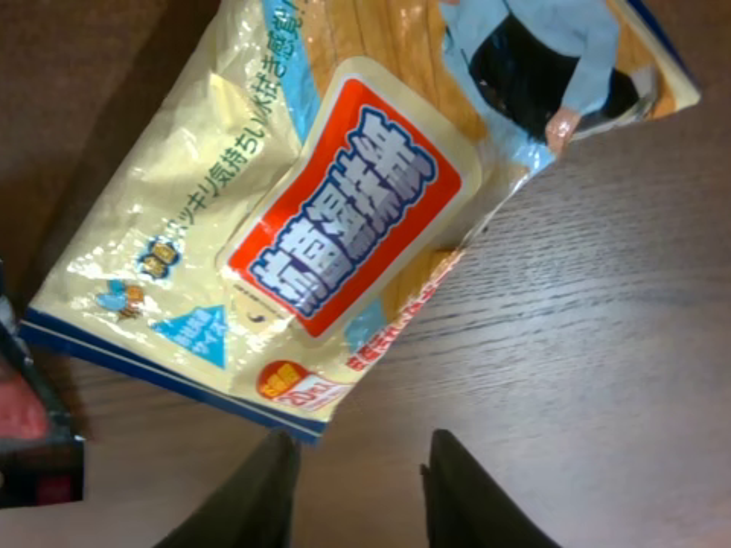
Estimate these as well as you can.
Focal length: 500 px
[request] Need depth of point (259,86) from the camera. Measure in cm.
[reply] 14.3 cm
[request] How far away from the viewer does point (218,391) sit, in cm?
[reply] 20.7 cm
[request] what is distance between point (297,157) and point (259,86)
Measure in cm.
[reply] 2.3 cm
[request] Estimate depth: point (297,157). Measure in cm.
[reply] 15.1 cm
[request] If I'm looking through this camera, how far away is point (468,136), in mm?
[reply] 135 mm
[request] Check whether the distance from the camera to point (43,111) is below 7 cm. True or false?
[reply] false
